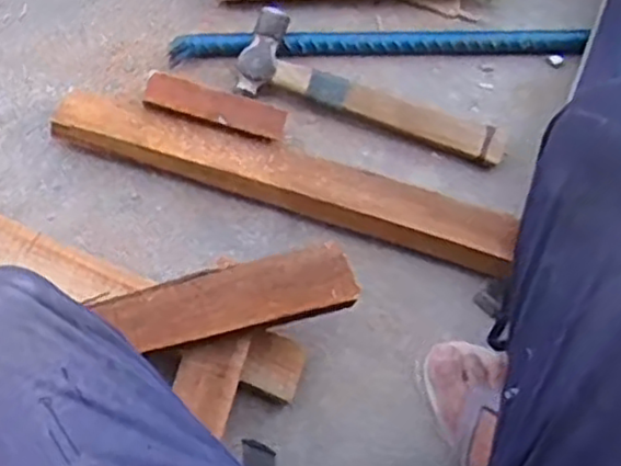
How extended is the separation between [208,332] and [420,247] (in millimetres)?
254

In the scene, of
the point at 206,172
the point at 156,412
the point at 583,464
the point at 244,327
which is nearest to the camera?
the point at 583,464

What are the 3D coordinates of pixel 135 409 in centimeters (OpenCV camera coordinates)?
(-11.5, 11.6, 49.2)

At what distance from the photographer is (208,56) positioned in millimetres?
837

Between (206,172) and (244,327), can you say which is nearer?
(244,327)

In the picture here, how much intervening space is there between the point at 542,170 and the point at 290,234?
1.227 feet

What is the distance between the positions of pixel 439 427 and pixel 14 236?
449 millimetres

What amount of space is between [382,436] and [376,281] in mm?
151

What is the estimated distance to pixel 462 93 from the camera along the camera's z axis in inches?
35.54

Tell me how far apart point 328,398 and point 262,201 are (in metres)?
0.206

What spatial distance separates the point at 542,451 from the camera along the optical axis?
44.5 cm

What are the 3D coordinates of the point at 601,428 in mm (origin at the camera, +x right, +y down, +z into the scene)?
(144, 98, 427)

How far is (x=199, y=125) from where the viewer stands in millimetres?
777

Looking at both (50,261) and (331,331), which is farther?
(331,331)

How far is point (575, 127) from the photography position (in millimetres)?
437

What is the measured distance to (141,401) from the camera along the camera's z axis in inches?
19.72

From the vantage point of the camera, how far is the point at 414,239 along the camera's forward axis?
79.7 cm

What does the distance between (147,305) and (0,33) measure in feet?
1.278

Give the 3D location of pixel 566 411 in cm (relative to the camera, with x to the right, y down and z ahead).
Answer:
(13.1, 9.2, 43.8)

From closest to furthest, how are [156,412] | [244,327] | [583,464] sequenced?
1. [583,464]
2. [156,412]
3. [244,327]

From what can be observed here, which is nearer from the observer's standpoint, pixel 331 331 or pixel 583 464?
pixel 583 464

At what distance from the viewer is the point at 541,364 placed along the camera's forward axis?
459 mm

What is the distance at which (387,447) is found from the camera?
0.765m
